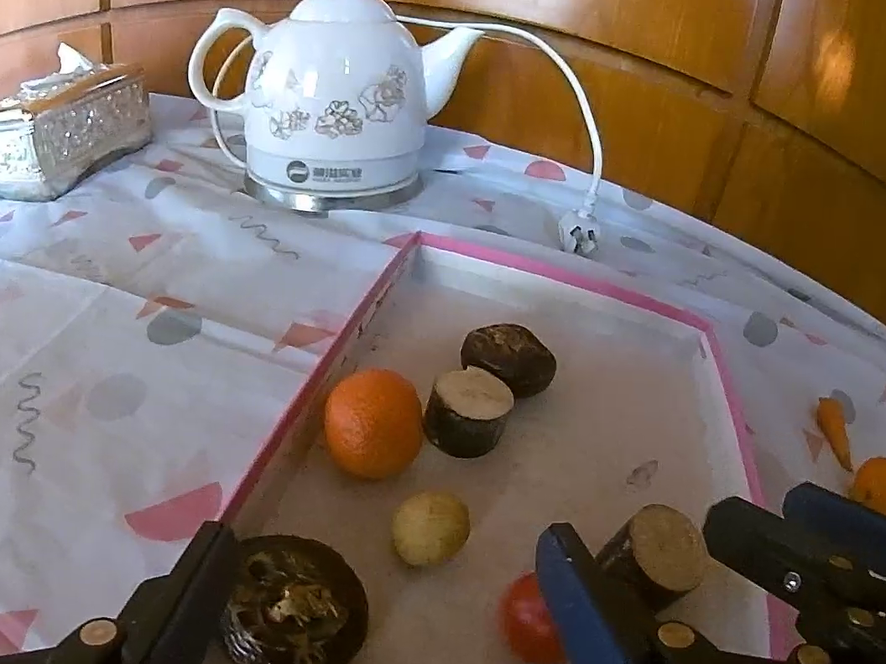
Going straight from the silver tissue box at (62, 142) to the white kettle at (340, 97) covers 27.3 cm.
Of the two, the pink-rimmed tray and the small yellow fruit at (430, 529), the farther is the pink-rimmed tray.
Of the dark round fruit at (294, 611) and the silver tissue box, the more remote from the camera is the silver tissue box.
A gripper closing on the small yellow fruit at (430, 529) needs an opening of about 2.6 cm.
